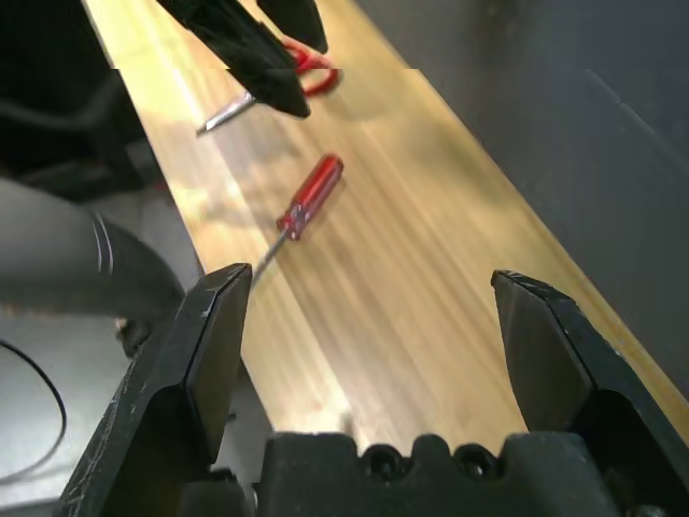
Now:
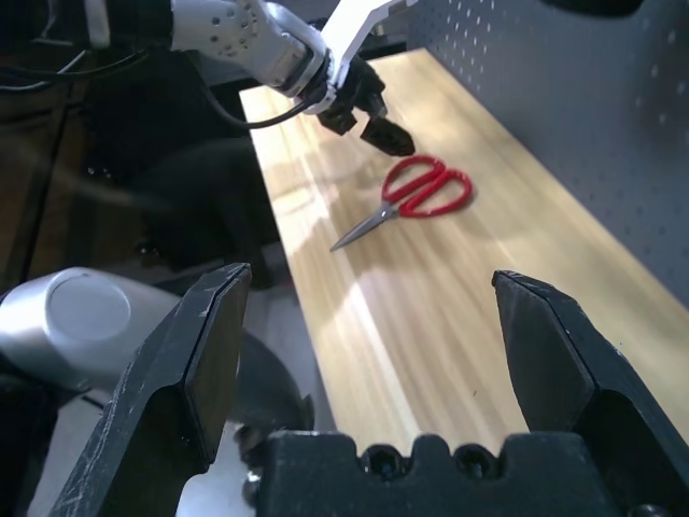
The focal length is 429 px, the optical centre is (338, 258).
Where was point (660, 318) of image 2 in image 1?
[486, 181]
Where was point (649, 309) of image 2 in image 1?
[479, 174]
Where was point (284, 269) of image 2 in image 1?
[155, 172]
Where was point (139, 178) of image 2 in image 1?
out of view
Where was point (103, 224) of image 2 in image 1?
out of view
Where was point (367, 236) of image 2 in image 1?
[235, 116]
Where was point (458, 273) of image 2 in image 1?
[323, 149]
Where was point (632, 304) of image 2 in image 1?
[467, 170]
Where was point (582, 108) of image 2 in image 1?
out of view
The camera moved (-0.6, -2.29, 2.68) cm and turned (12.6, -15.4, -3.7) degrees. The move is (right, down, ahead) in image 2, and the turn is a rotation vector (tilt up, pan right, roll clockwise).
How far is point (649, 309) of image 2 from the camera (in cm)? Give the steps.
In image 1: (479, 174)
Lens distortion: small
Without the rotation = (479, 174) rotated by (-12.6, 15.4, 3.7) degrees = (622, 279)
Shift in y = 279 - 309 = -30 px
Pixels from centre = 279 - 258 = 21 px
Depth = (focal length × move down - pixels from centre × move ahead) / shift = (429 × (-2.29) - 21 × 2.68) / (-30) = (-982.41 - 56.28) / (-30) = -1038.69 / (-30) = 34.6 cm
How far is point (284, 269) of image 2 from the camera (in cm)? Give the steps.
In image 1: (155, 172)
Lens distortion: small
Without the rotation = (155, 172) rotated by (-12.6, 15.4, 3.7) degrees = (285, 264)
Shift in y = 264 - 269 = -5 px, too small to triangulate
Estimated depth ≈ 116.0 cm
